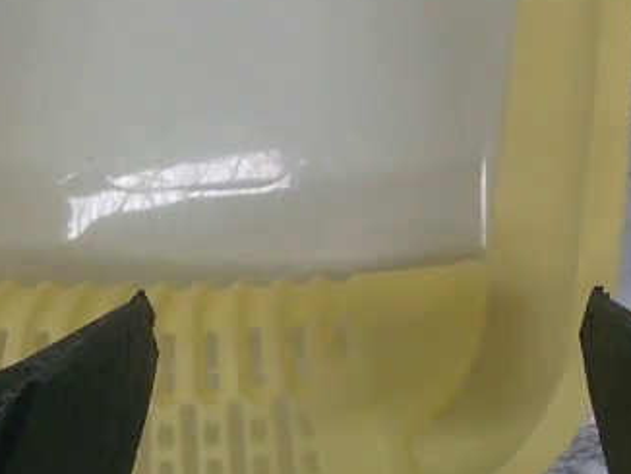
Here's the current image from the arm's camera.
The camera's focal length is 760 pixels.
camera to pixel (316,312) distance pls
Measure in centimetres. About 20.9 cm from the camera.
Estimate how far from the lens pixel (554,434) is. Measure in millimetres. Roughly 198 mm from the viewpoint.
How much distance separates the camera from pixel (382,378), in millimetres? I'd estimate 200 mm.
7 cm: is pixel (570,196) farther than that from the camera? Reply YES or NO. YES
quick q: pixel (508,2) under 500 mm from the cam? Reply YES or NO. YES
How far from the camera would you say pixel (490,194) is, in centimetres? I'd say 28.0 cm.
